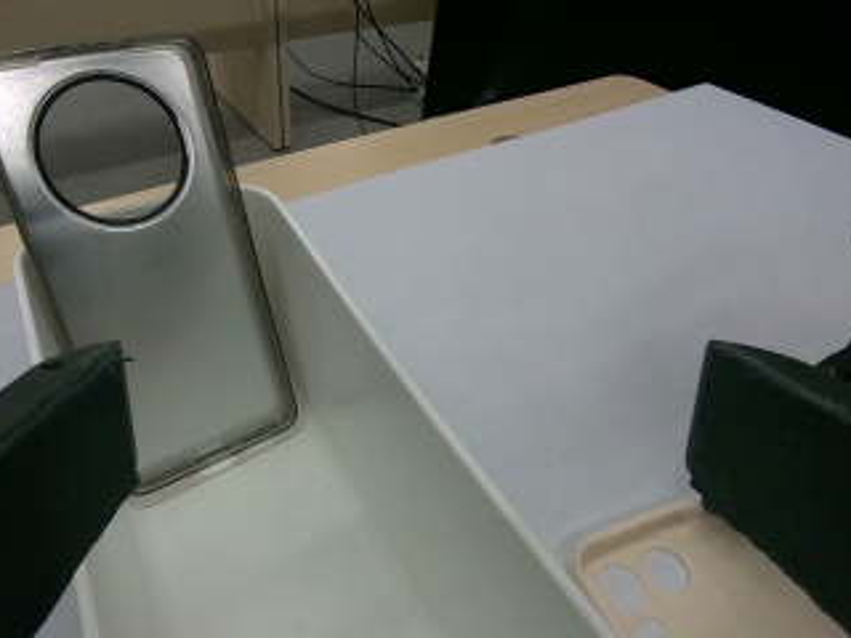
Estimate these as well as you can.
From the image, the width of the metallic phone case near (150, 277) is estimated at 3.0 inches.
